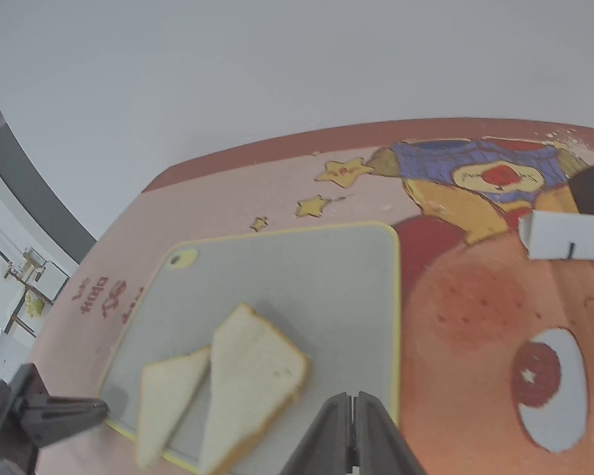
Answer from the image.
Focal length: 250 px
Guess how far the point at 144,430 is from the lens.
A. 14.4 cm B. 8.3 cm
A

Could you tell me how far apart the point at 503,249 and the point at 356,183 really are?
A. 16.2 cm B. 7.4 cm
A

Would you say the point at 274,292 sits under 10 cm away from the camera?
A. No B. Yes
A

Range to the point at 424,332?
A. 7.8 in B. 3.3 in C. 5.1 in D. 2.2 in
C

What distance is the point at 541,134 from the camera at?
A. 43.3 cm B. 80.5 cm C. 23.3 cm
C

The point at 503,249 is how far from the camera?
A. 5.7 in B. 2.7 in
A

